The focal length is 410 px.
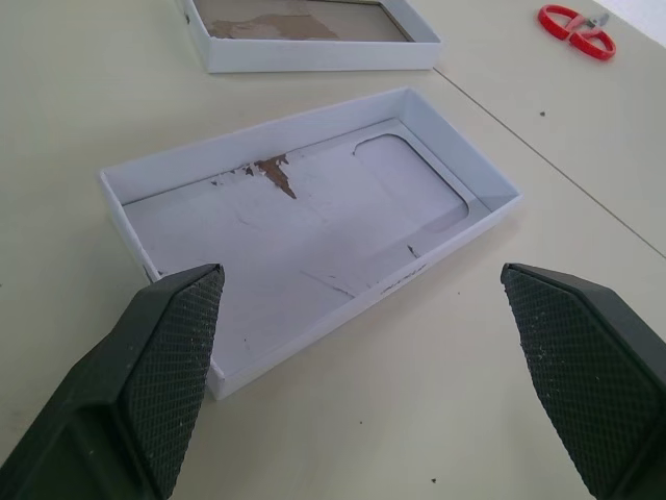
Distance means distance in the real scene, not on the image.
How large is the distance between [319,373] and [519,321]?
0.085 m

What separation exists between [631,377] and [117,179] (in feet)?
0.558

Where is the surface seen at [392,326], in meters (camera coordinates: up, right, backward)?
(-0.034, 0.028, -0.179)

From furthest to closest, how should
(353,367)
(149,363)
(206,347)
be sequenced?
(353,367)
(206,347)
(149,363)

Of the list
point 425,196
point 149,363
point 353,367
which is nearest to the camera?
point 149,363

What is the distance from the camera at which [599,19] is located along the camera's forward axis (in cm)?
48.0

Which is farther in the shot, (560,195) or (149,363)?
(560,195)

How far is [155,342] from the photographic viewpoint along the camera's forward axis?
2.54 inches

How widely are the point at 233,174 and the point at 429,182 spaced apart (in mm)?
112

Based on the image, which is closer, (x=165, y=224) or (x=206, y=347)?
(x=206, y=347)

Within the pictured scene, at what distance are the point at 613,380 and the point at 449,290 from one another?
136mm

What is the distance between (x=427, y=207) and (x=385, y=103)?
2.76 inches

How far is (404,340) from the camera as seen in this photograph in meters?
0.176

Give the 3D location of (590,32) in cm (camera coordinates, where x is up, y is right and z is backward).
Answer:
(23.5, 28.4, -43.9)

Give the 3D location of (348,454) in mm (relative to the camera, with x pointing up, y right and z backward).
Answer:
(-72, 7, -142)

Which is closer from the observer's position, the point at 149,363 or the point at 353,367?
the point at 149,363

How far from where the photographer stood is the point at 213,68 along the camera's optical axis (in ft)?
0.779

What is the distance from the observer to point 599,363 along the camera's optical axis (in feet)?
0.220

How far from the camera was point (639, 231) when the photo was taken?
267 mm

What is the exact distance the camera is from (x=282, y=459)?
13.4 centimetres

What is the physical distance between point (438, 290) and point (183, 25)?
22.5cm

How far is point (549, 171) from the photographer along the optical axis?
0.279 metres

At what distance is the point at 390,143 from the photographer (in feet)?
0.814
